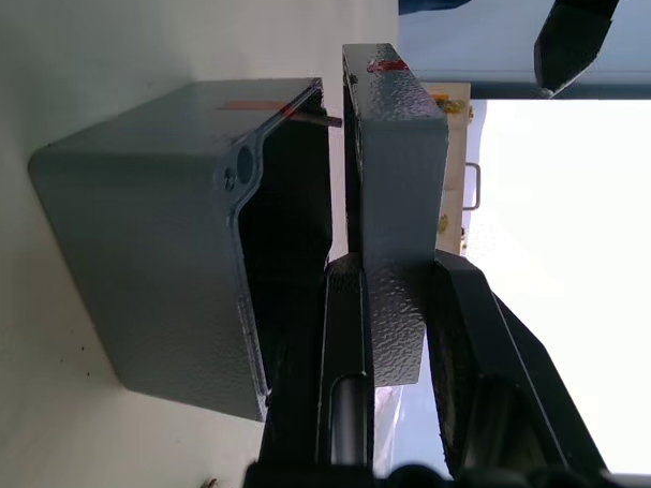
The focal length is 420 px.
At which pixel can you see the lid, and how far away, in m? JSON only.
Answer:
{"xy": [396, 157], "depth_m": 0.077}

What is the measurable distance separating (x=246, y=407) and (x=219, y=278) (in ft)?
0.13

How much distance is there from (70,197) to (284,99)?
55mm

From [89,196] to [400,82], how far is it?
7.3 cm

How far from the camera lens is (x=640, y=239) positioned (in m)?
0.89

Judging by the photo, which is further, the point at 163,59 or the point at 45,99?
the point at 163,59

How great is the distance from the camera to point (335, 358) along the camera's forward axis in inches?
2.51

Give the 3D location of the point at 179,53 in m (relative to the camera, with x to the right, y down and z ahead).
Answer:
(-0.045, -0.058, 0.127)

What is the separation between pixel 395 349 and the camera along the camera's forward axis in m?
0.10

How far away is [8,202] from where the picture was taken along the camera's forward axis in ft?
0.25

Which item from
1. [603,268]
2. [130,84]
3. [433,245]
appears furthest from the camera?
[603,268]

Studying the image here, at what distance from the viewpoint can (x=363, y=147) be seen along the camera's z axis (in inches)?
3.04

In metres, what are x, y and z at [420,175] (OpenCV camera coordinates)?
(0.018, -0.013, 0.078)

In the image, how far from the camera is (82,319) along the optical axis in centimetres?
9.6

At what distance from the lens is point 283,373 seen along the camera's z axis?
6.4cm

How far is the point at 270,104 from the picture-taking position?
0.339ft

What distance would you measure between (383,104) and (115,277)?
6.7 centimetres

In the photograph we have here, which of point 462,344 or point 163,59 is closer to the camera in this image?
point 462,344
